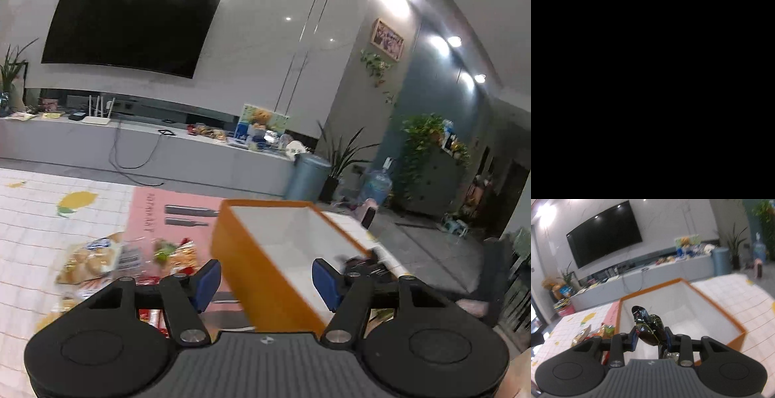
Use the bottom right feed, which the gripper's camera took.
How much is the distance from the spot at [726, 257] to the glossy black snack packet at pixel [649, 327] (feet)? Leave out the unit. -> 4.8
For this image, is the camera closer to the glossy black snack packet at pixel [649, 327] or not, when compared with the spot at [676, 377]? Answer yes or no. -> No.
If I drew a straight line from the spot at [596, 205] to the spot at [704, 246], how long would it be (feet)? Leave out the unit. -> 5.8
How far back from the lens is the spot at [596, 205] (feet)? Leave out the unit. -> 4.2
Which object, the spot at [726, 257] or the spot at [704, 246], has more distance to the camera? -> spot at [704, 246]
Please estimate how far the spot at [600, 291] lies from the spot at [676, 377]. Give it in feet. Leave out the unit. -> 6.0
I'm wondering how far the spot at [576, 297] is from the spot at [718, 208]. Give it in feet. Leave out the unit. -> 9.0
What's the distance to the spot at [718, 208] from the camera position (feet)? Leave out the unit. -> 4.1
